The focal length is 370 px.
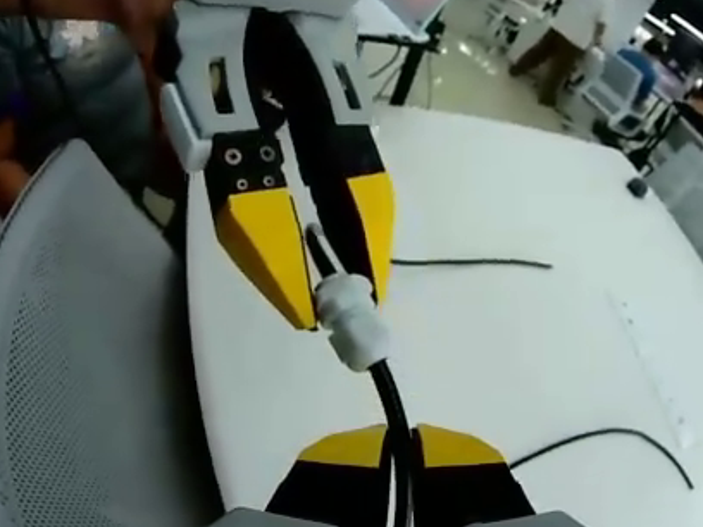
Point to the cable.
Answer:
(393,402)

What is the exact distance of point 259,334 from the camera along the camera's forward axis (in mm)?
325

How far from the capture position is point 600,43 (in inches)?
92.79

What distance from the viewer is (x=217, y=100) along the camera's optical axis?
113 mm

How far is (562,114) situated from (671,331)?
3235 mm

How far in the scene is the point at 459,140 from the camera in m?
0.618

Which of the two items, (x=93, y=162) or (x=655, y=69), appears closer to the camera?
(x=93, y=162)

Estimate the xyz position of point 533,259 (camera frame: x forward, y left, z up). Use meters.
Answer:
(0.479, -0.260, 0.005)

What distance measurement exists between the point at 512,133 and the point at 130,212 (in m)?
0.739

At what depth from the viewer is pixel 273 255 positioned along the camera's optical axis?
0.115 metres

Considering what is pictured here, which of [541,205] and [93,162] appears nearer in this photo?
[93,162]

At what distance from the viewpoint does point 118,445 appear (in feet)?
0.678

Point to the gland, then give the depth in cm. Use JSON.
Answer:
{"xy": [350, 319], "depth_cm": 11.6}

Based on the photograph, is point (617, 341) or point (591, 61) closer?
point (617, 341)

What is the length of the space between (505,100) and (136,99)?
3005 mm

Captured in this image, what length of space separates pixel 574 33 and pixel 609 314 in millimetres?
3412

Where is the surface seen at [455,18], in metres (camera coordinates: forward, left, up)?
(3.847, -1.290, 3.224)

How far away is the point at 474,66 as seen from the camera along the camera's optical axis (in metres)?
3.106

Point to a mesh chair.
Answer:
[61, 391]

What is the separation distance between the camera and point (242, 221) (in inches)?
4.34
